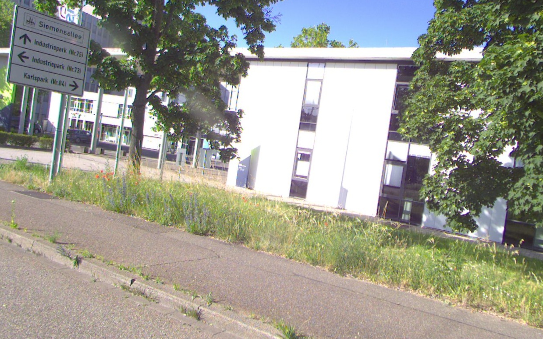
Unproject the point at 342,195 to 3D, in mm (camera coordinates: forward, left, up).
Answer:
(23036, -3815, -1321)

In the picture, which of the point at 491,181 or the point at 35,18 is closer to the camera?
the point at 491,181

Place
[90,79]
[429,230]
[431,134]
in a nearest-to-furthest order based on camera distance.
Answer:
1. [431,134]
2. [90,79]
3. [429,230]

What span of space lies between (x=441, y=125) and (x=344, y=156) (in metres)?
14.2

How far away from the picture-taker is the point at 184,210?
26.7ft

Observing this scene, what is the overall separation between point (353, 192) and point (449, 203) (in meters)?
14.1

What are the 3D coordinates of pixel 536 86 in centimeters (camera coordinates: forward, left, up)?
(476, -305, 91)

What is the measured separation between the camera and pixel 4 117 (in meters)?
47.0

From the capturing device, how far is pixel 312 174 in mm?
24133

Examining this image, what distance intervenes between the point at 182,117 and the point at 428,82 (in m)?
8.58

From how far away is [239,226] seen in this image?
7.89 meters

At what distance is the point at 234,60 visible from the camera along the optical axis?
1266 cm

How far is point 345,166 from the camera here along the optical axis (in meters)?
23.0

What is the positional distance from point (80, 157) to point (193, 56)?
22.5 meters

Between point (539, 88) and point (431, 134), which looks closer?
point (539, 88)

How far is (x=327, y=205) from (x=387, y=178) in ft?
12.2

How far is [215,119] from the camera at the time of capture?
15.7 meters

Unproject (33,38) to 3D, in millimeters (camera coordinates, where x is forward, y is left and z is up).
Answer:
(11044, 5816, 3090)

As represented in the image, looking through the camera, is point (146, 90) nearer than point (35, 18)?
No

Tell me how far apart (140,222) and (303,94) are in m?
17.5

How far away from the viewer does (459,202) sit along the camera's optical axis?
8600 mm

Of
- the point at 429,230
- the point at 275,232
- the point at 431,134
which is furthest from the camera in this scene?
the point at 429,230

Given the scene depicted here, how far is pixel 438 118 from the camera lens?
8.59m
